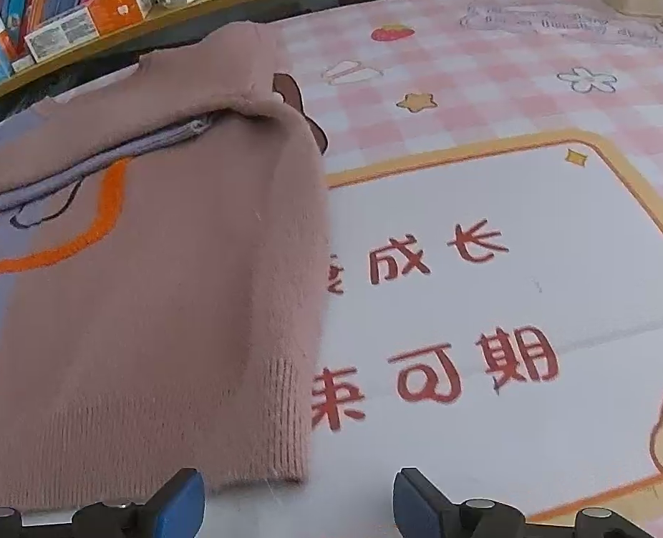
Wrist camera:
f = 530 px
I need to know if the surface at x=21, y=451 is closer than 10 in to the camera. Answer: yes
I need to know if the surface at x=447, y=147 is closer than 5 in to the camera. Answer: no
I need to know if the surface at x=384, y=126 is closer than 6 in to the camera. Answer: no
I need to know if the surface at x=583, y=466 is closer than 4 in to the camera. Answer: no
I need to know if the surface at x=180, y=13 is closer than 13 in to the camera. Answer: no
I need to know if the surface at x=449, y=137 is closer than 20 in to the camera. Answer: yes
